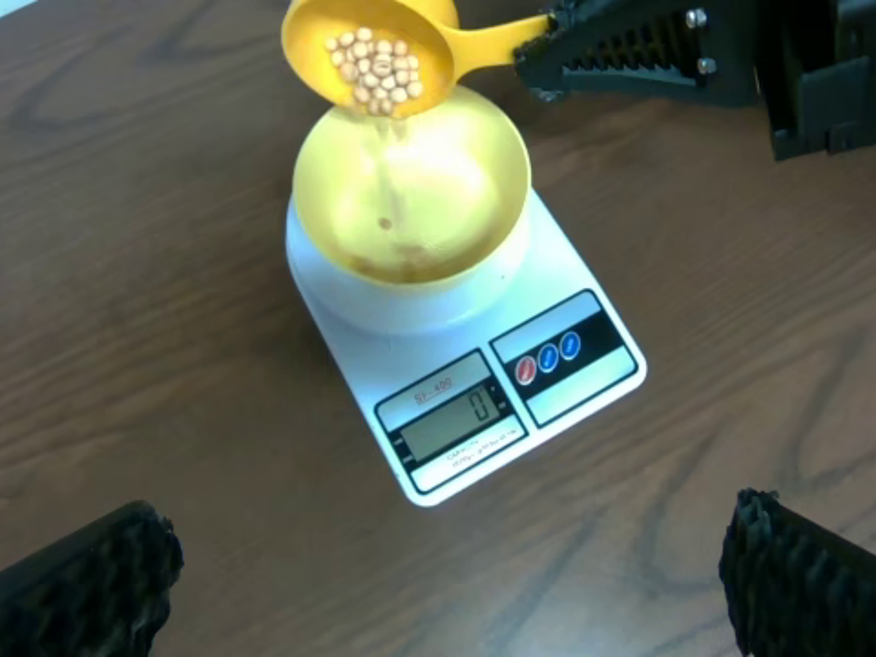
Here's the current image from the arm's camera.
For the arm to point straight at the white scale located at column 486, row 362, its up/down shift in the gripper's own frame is 4 in down.
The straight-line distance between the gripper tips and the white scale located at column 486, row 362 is 9 in.
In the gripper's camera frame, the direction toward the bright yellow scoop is up.
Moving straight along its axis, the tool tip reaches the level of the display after 8 in.
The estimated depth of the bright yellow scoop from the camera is 8 in.
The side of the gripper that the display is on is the right.
